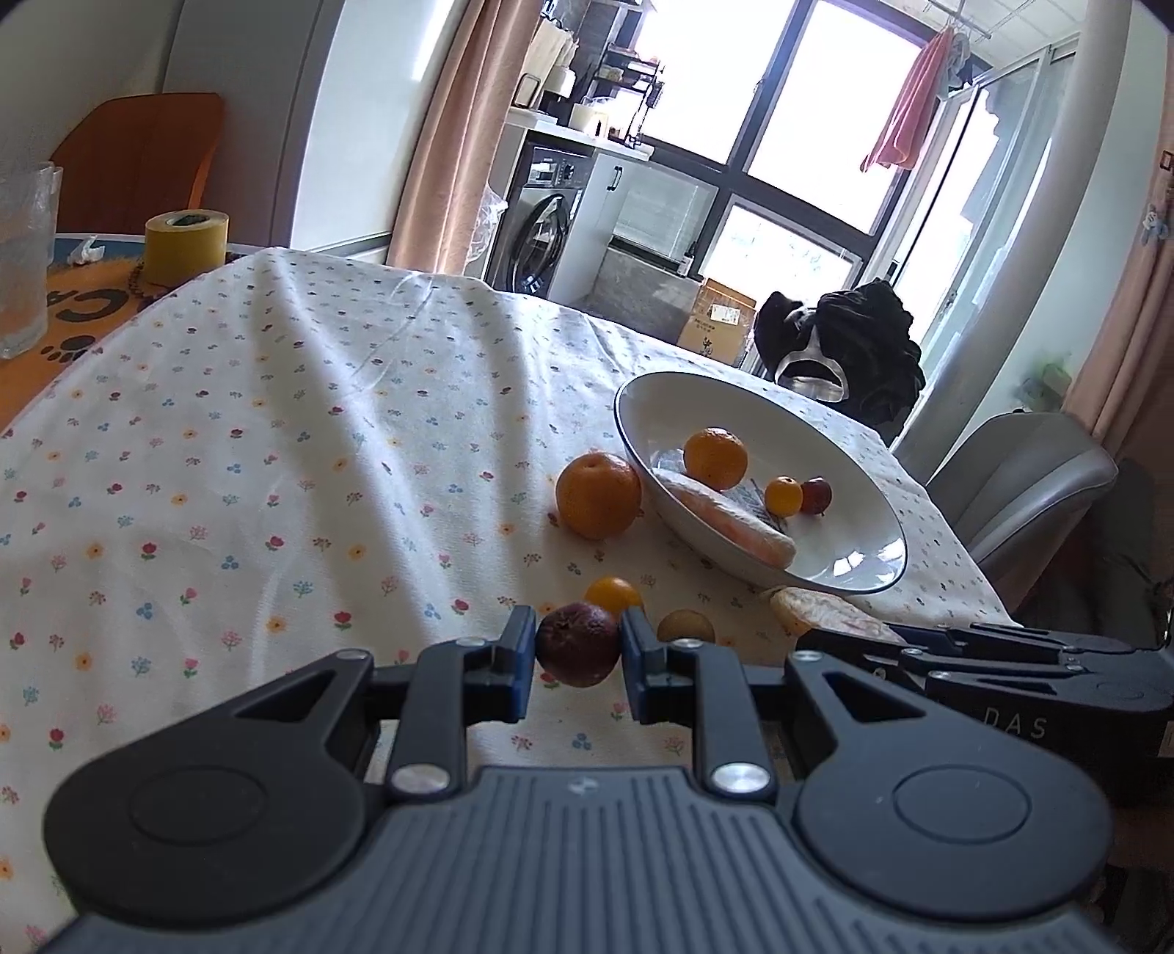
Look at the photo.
Query: Would a block dropped immediately to the image-right of the yellow tape roll crowd the space between the yellow tape roll and the small orange fruit at (715, 455)?
A) yes
B) no
Result: A) yes
Query: Suppose a detector swapped the horizontal pixel positions of the large orange at (596, 492) and the yellow tape roll, with x growing rightward. Would the x-value it gives the yellow tape roll be too small or too large?
A) too large
B) too small
Result: A) too large
Query: If you guide a person facing the camera toward the white bowl at (850, 548) by clock directions, with 12 straight ahead, is it closer to 3 o'clock or 9 o'clock?
A) 9 o'clock
B) 3 o'clock
Result: A) 9 o'clock
